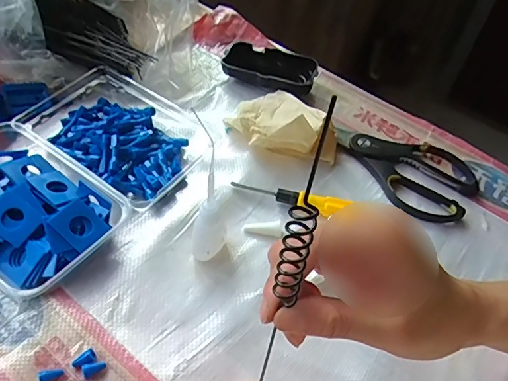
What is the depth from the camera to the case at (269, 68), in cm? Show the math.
Edges: (221, 58), (313, 82)
Actual size across the line of sight ≈ 11.1 cm
Size in the image = √((313 − 221)² + (82 − 58)²) = 95 px
Focal length ≈ 460 px
Distance = focal length × actual size ÷ size in the image = 460 × 11.1 ÷ 95 = 53.7 cm
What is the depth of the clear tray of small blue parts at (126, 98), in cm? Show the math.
Edges: (53, 92), (186, 177)
Actual size across the line of sight ≈ 15.8 cm
Size in the image = √((186 − 53)² + (177 − 92)²) = 158 px
Distance = focal length × actual size ÷ size in the image = 460 × 15.8 ÷ 158 = 46.0 cm
